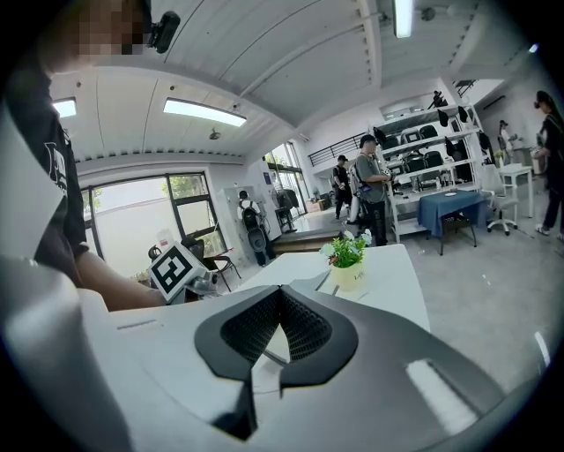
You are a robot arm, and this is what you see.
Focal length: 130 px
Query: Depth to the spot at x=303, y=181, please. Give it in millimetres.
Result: That's 5445 millimetres.
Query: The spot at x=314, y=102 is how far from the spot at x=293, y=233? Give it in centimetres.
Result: Around 314.4 centimetres.
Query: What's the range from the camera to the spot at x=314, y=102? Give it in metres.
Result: Depth: 2.110 metres.
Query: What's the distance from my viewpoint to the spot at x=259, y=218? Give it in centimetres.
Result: I'd say 274.2 centimetres.
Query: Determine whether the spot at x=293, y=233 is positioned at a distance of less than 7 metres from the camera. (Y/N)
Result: Y
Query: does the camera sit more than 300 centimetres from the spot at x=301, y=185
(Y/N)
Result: Y
